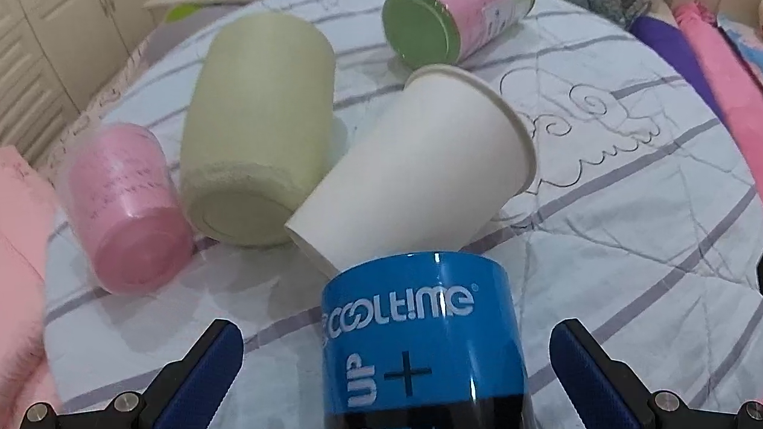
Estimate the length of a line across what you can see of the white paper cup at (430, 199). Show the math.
Actual size ~ 5.7 cm
Edges: (359, 139), (472, 235)
Apparent size = sqrt((472 - 359)**2 + (235 - 139)**2) = 148 px
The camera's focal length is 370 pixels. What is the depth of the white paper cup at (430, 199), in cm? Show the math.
Depth = focal length * actual size / apparent size = 370 * 5.7 / 148 = 14.2 cm
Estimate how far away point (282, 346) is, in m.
0.146
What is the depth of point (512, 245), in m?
0.170
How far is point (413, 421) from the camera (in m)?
0.078
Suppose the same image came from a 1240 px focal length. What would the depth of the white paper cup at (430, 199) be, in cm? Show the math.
Depth = focal length * actual size / apparent size = 1240 * 5.7 / 148 = 47.8 cm
